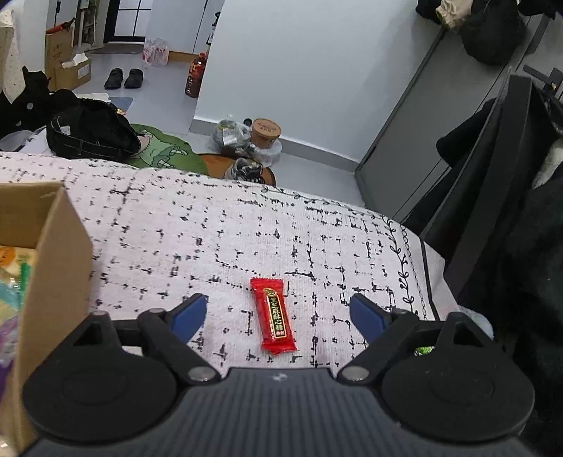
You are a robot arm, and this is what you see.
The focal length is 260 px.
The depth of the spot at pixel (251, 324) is 217 mm.
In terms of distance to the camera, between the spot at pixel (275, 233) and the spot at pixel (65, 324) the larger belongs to the spot at pixel (275, 233).
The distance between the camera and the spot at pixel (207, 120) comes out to 1134 mm.
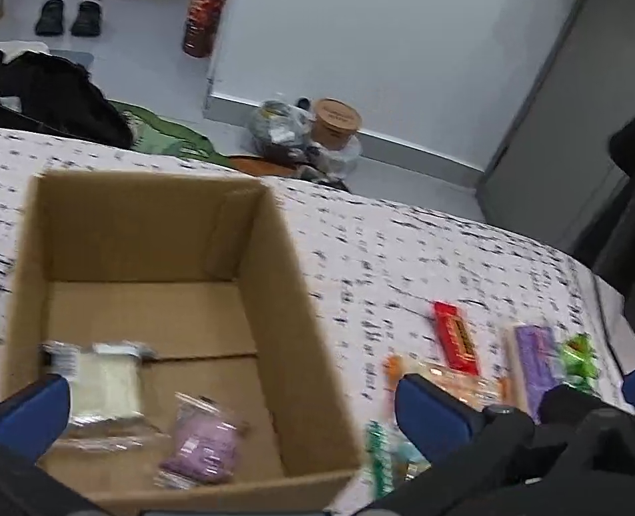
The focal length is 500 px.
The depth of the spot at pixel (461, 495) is 69 mm.
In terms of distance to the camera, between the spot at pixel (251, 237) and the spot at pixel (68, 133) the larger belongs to the spot at pixel (68, 133).
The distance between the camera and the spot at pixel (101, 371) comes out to 255 mm.
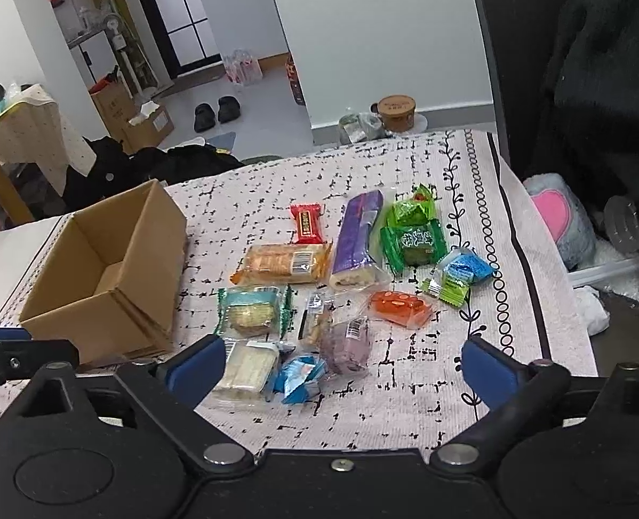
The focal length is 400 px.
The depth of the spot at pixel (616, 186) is 303 mm.
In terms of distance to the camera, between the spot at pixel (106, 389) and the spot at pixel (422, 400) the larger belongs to the spot at pixel (422, 400).
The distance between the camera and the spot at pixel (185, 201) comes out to 583 mm.
